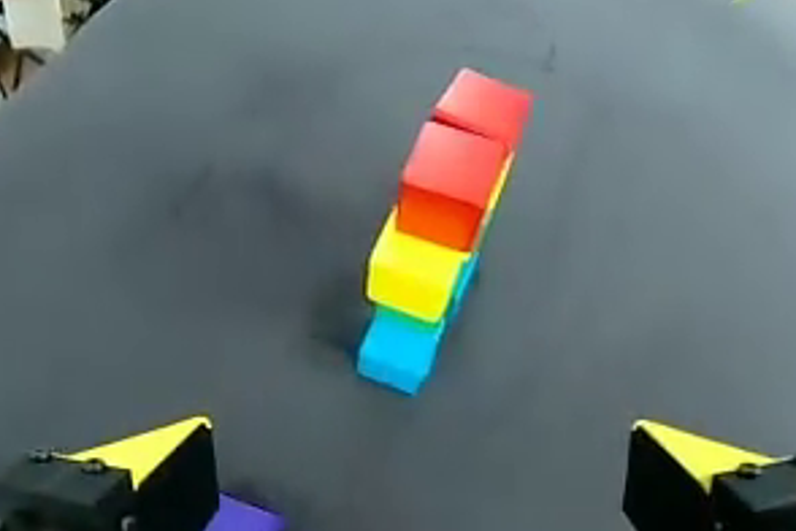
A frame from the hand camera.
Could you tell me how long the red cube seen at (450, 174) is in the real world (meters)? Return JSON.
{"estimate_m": 0.041}
